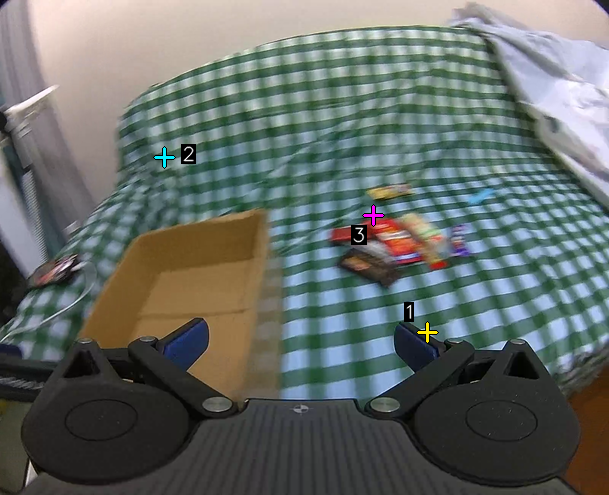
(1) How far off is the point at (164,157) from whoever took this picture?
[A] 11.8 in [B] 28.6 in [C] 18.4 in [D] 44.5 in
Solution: [B] 28.6 in
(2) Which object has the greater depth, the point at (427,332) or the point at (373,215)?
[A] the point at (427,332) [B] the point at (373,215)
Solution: [B] the point at (373,215)
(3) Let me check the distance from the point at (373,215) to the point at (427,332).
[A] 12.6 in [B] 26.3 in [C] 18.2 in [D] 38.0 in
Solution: [A] 12.6 in
